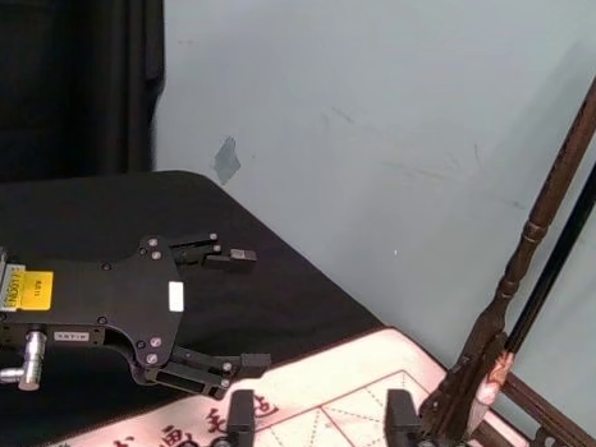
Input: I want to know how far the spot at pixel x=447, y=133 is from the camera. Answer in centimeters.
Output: 46.6 centimeters.
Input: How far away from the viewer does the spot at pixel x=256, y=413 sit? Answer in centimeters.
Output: 39.2 centimeters.
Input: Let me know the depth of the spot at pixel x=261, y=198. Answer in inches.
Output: 27.8 inches.
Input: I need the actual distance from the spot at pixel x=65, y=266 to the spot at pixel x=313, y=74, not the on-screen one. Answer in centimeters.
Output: 39.4 centimeters.
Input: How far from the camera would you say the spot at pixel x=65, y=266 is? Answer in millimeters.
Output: 283 millimeters.
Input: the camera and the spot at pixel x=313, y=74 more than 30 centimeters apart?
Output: Yes.
